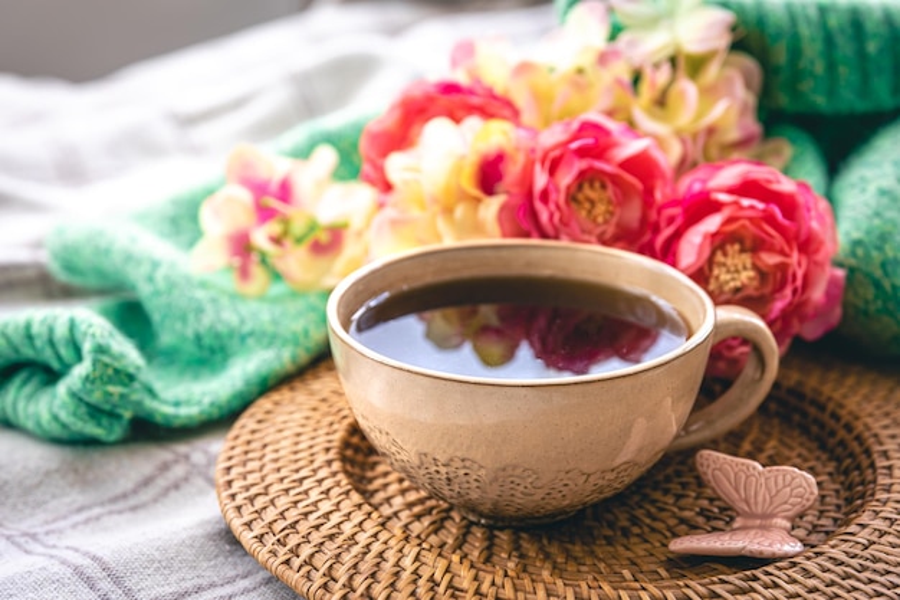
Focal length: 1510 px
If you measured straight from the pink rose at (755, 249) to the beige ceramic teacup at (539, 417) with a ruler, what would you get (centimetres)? 13.8
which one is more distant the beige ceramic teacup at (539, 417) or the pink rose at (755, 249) pink rose
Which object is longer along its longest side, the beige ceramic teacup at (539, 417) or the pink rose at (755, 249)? beige ceramic teacup
